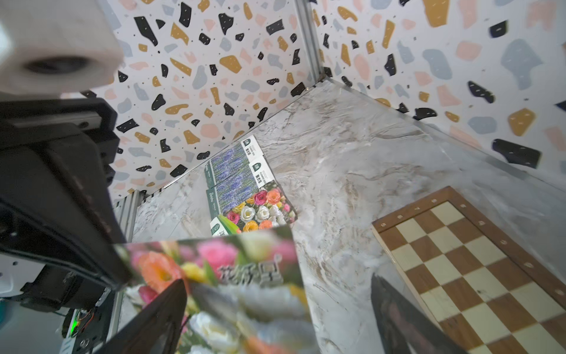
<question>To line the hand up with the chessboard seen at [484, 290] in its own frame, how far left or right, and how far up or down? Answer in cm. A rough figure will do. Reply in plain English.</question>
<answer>Aligning the claw with the chessboard seen at [484, 290] in the gripper's own frame takes 22 centimeters to the right and 11 centimeters down.</answer>
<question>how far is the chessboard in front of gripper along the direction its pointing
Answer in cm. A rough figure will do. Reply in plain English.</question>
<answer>The forward offset of the chessboard from the gripper's fingertips along the tool axis is 8 centimeters.</answer>
